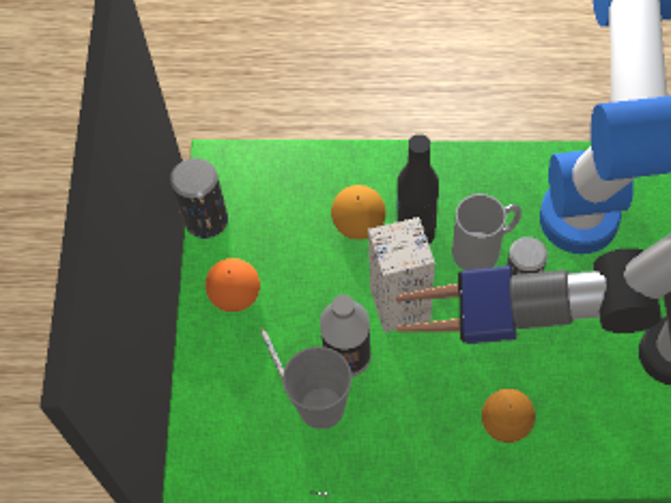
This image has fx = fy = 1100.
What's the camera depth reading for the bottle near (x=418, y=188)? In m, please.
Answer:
Around 1.52 meters.
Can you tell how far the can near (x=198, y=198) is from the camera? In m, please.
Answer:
Around 1.58 meters.
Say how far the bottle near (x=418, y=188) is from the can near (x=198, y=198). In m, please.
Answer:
Around 0.31 meters.
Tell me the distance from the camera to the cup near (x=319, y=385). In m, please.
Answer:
Around 1.54 meters.
